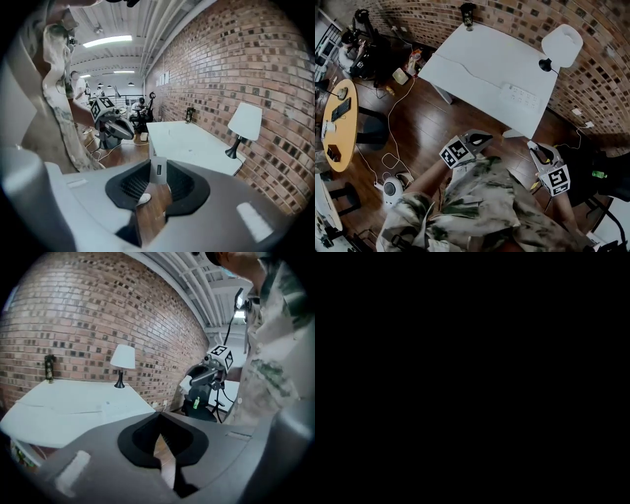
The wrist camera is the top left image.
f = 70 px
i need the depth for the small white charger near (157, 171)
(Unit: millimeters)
97 mm
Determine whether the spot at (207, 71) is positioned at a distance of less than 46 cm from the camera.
no
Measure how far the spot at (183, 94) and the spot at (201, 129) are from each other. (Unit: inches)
23.0 in
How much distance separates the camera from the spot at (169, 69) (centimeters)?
139.9 cm
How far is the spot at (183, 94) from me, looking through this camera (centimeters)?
104.1 cm
